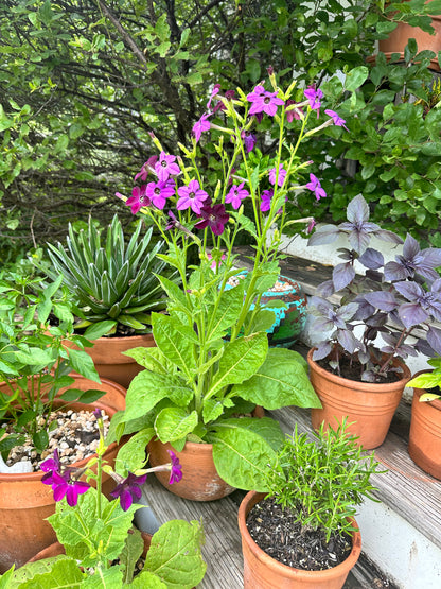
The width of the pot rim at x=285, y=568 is 167 mm.
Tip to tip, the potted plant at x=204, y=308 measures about 762 mm.
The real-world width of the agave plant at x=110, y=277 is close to 298 mm.
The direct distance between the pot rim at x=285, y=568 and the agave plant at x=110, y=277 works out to 751 mm.
